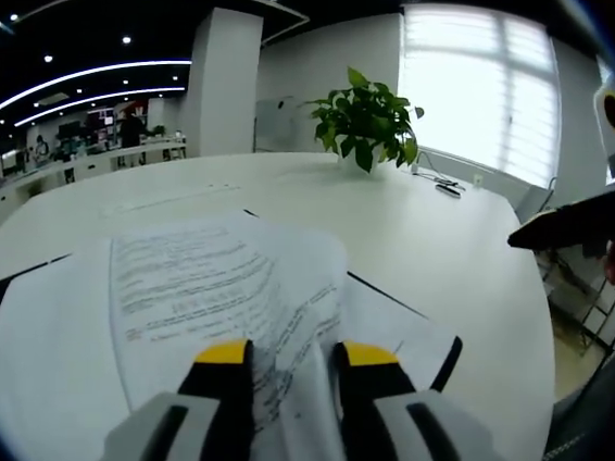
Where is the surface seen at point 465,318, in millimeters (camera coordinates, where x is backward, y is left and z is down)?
(-156, -141, 75)

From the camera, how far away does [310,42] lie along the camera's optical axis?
2.471 meters

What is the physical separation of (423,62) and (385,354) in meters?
2.638

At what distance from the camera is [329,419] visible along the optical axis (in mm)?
73

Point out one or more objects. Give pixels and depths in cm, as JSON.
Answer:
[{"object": "page", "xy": [217, 276], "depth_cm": 16.9}]

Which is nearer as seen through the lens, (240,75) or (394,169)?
(394,169)

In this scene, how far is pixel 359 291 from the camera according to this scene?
0.549ft

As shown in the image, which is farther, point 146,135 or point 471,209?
point 146,135

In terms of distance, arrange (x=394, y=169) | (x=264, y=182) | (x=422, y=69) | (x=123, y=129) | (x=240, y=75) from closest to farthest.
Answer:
(x=264, y=182) → (x=394, y=169) → (x=422, y=69) → (x=240, y=75) → (x=123, y=129)

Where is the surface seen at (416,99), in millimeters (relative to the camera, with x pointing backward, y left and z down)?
(-1844, -1116, -1324)

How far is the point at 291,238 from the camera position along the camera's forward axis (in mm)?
242

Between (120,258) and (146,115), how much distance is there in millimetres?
6981

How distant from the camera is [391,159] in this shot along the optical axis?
0.746 m

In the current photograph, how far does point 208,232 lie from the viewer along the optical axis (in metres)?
0.238

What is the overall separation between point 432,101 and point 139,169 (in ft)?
7.828

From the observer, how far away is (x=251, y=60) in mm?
2224

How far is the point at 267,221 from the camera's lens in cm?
29.7

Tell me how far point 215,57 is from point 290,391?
9.726 ft
